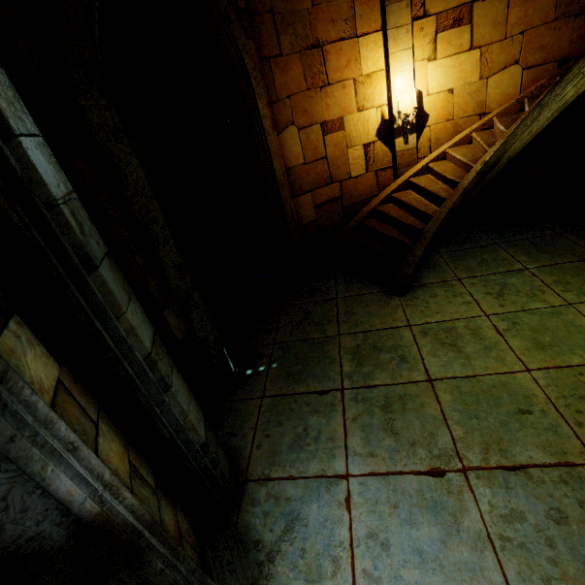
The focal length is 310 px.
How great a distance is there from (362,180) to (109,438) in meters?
6.99

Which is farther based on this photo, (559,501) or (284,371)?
(284,371)

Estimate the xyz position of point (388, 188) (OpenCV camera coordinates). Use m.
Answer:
(2.28, -2.46, 7.27)

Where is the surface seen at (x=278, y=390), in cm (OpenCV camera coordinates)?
(-19, 138, 442)

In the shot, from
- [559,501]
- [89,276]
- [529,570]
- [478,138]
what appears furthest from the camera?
[478,138]

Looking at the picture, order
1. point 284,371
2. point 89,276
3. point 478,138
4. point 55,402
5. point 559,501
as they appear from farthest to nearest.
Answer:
point 478,138
point 284,371
point 559,501
point 89,276
point 55,402

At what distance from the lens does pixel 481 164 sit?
479cm

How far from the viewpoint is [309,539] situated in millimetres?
2833

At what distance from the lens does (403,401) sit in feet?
12.4

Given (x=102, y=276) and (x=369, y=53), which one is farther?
(x=369, y=53)

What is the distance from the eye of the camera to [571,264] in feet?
17.0

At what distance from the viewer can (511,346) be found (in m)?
4.06

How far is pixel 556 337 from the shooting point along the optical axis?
4016 millimetres

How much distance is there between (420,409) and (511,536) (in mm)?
1301

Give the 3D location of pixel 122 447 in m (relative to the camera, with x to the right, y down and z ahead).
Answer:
(-1.16, 1.06, 2.17)

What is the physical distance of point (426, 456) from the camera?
3182 mm

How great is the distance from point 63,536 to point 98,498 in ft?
0.57

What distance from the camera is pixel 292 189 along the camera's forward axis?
21.7ft

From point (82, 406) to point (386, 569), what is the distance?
2.62 metres

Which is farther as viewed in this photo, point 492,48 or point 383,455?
point 492,48

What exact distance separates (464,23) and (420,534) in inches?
322

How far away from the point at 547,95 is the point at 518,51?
275cm

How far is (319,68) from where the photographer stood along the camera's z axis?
6.03 m
